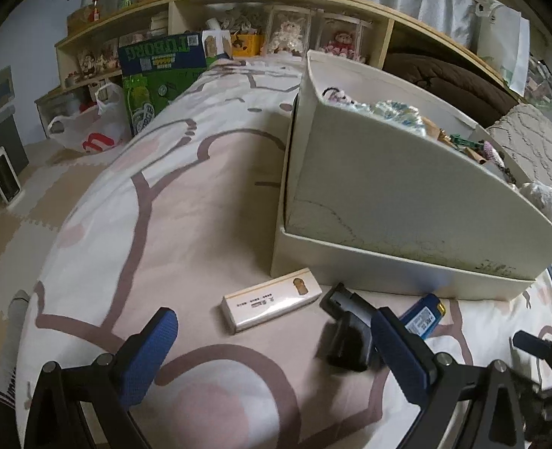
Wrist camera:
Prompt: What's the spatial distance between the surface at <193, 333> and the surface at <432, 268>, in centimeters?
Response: 15.4 cm.

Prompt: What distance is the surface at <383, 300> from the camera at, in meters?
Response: 0.150 m.

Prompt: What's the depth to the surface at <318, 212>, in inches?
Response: 4.3 in.

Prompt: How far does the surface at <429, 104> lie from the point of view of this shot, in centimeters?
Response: 26.1 cm.

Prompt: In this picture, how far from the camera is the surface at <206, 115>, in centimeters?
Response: 29.4 cm.

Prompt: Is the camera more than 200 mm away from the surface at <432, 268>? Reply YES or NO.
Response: NO.

